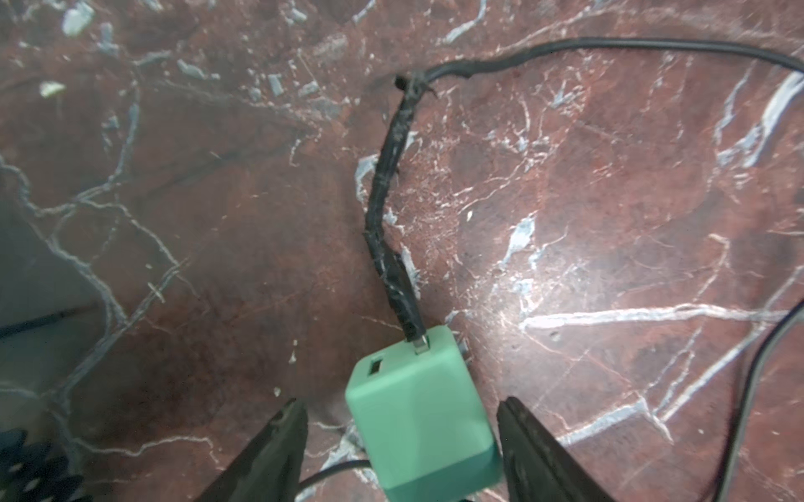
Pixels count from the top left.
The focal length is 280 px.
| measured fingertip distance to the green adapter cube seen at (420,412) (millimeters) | 9 |
